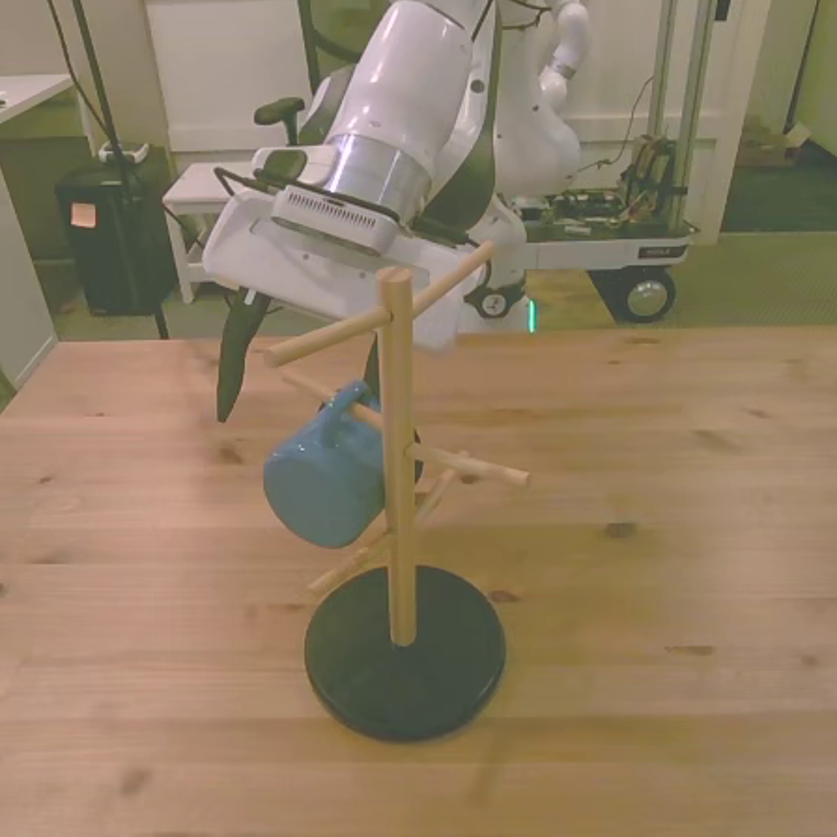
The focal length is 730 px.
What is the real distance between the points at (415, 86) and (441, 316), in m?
0.171
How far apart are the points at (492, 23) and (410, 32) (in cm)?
20.3
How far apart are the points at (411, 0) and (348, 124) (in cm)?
25.4
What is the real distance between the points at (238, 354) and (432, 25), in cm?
28.6
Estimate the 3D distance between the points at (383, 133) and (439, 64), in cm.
7.2
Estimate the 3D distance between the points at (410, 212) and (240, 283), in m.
0.139
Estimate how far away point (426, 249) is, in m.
0.540
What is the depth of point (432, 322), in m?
0.530
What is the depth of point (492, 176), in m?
0.663
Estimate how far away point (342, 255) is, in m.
0.548
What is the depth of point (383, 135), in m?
0.532
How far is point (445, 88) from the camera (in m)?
0.552
